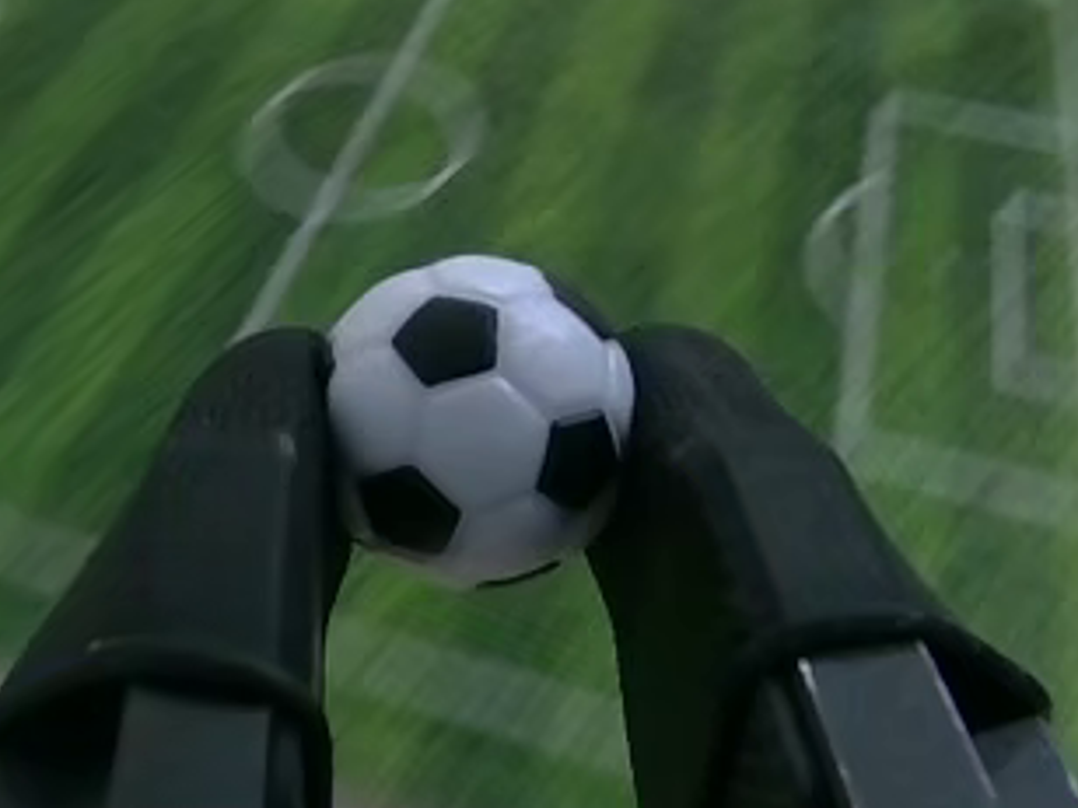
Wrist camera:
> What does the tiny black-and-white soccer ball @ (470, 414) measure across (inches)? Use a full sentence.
The width of the tiny black-and-white soccer ball @ (470, 414) is 0.7 inches.
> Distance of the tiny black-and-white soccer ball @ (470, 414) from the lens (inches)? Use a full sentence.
From the lens, the tiny black-and-white soccer ball @ (470, 414) is about 3.3 inches away.
